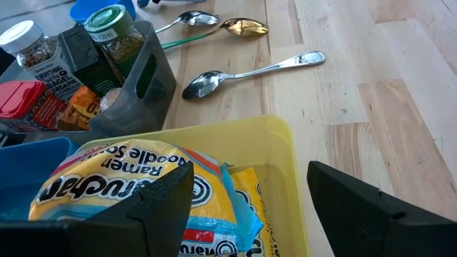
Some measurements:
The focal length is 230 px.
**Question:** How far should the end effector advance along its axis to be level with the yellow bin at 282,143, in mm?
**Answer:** 74 millimeters.

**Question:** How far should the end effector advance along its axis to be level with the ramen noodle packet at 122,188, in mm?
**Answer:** 12 millimeters.

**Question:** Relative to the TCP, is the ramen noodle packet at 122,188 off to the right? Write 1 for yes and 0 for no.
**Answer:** 0

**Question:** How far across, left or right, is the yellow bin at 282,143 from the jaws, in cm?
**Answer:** 3.1 centimeters right, more or less.

